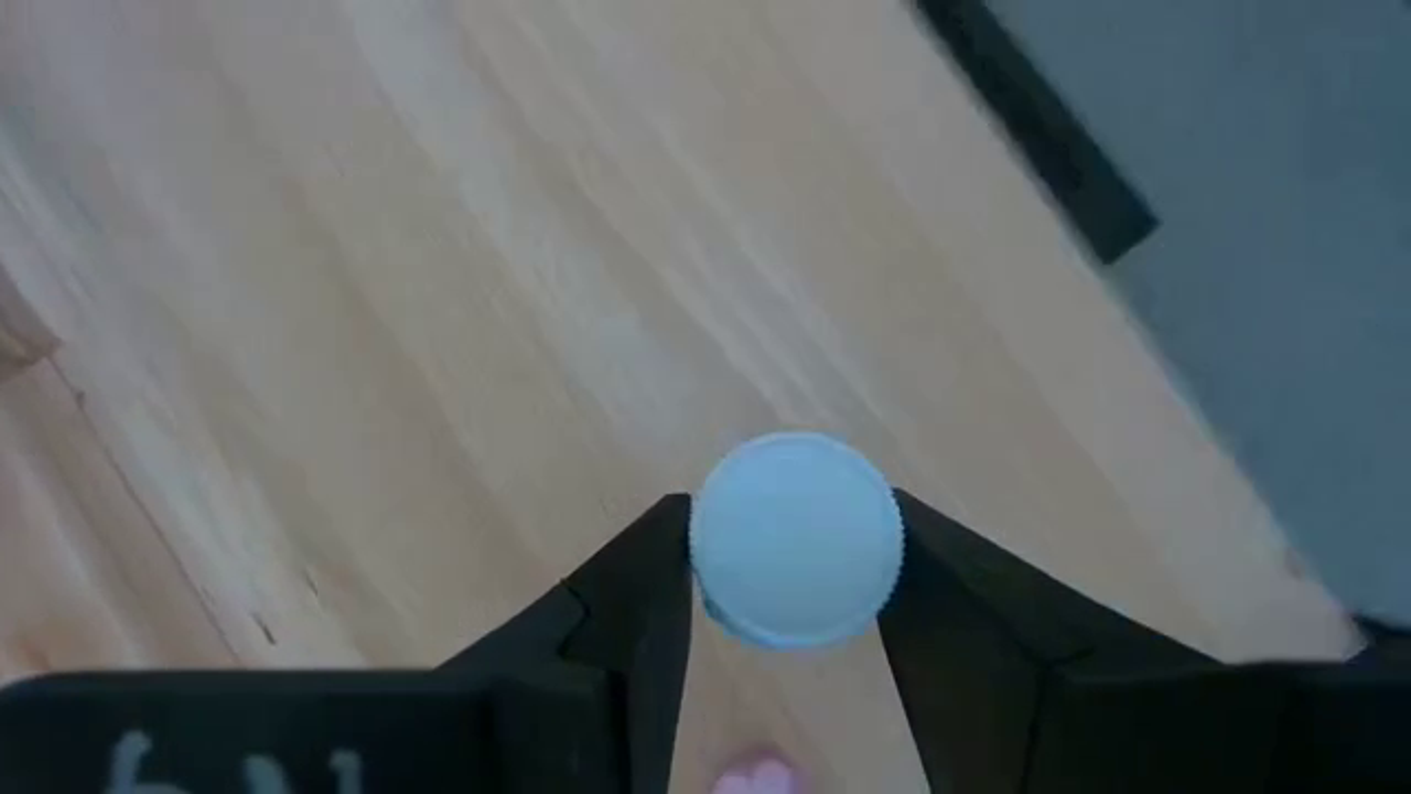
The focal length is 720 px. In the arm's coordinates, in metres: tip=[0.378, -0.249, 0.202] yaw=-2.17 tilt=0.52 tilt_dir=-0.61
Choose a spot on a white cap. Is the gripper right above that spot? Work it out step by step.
White cap: pixel (796, 514)
Spot straight below the gripper: (786, 523)
Offset right in the picture ≈ -0.002 m
Offset up in the picture ≈ 0.001 m
Picture right, in the arm's axes = (cos(yaw), sin(yaw)) = (cos(-2.17), sin(-2.17)) = (-0.564, -0.826)
Picture up, in the arm's axes = (-sin(yaw), cos(yaw)) = (0.826, -0.564)
Move = offset right · picture right + offset up · picture up = -0.002 · (-0.564, -0.826) + 0.001 · (0.826, -0.564) = (0.002, 0.001) m
New position = tip + move = (0.378, -0.249) + (0.002, 0.001) = (0.380, -0.248) m
Distance to move = √(0.002² + 0.001²) = 0.002 m
Lined up (within 0.02 m)? 0.002 < 0.02, so yes
